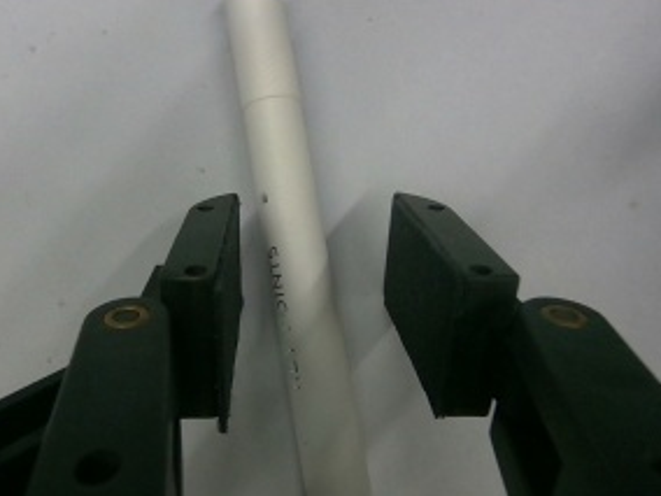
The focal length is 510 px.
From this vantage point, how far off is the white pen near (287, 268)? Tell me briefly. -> Estimated at 102mm.
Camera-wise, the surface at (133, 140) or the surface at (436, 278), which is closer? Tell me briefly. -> Pretty sure it's the surface at (436, 278).
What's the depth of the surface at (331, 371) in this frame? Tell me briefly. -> That's 100mm.
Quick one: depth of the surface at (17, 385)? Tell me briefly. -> Close to 103mm.
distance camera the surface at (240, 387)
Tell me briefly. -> Estimated at 109mm.
